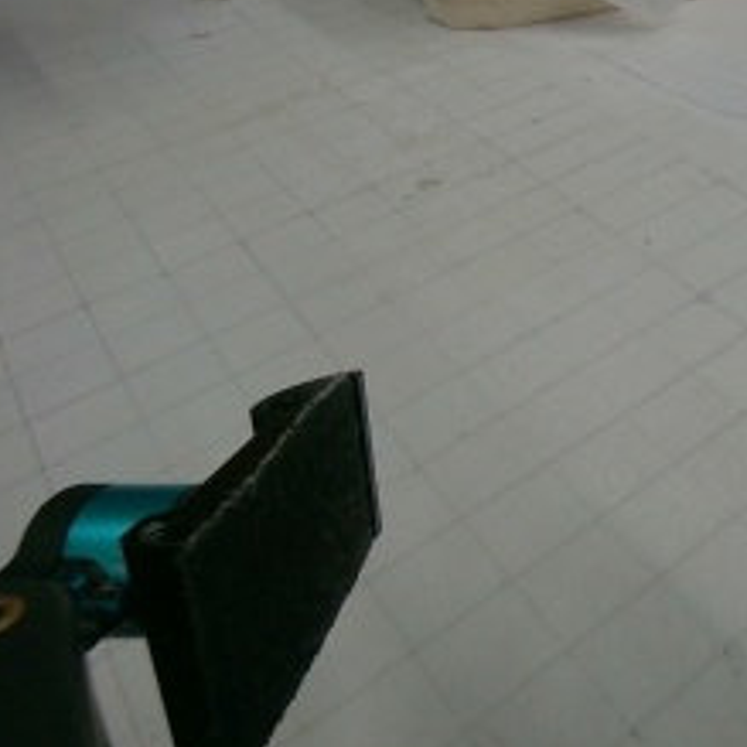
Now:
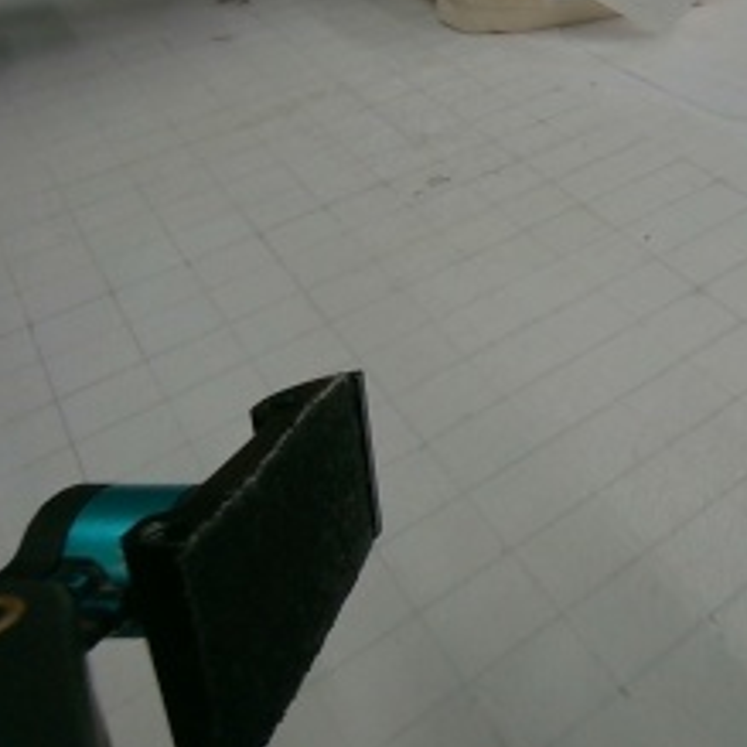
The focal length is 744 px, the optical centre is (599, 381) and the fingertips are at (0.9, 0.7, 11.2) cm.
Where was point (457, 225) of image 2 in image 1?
[449, 230]
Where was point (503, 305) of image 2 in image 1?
[498, 315]
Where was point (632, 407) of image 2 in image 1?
[637, 423]
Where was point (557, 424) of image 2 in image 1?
[559, 443]
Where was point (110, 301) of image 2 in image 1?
[85, 315]
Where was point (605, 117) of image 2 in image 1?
[600, 116]
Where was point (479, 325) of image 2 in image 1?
[474, 337]
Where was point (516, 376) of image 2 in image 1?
[514, 391]
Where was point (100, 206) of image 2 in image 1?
[73, 213]
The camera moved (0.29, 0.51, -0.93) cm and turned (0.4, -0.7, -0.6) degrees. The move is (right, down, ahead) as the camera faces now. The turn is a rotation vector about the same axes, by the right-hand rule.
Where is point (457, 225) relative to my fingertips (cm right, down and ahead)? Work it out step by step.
In image 1: (449, 230)
Lens distortion: small
Corrected for the turn = (449, 230) rotated by (-0.4, 0.7, 0.6) degrees = (460, 234)
Disparity in y = 234 - 225 = 9 px, too small to triangulate
Depth by eye ≈ 25.1 cm
Right of the camera = (x - centre x) × depth / focal length = (457 - 599) × 25.1 / 744 = -4.8 cm
Down from the camera = (y - centre y) × depth / focal length = (225 - 381) × 25.1 / 744 = -5.3 cm
From the fingertips = (right, down, depth) - fingertips = (-4.8, -5.3, 25.1) - (0.9, 0.7, 11.2) = (-5.7, -6.0, 13.9) cm
Between the fingers? no
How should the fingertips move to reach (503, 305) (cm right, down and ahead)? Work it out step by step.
In image 1: (498, 315)
Lens distortion: small
Corrected for the turn = (498, 315) rotated by (-0.4, 0.7, 0.6) degrees = (508, 319)
Disparity in y = 319 - 305 = 14 px
Pixels from centre = 319 - 381 = -62 px
Depth = (focal length × move down - pixels from centre × move ahead) / disparity = (744 × 0.51 - (-62) × (-0.93)) / 14 = (379.44 - 57.66) / 14 = 321.78 / 14 = 23.0 cm
Right of the camera = (x - centre x) × depth / focal length = (503 - 599) × 23.0 / 744 = -3.0 cm
Down from the camera = (y - centre y) × depth / focal length = (305 - 381) × 23.0 / 744 = -2.3 cm
From the fingertips = (right, down, depth) - fingertips = (-3.0, -2.3, 23.0) - (0.9, 0.7, 11.2) = (-3.9, -3.0, 11.8) cm
Between the fingers? no
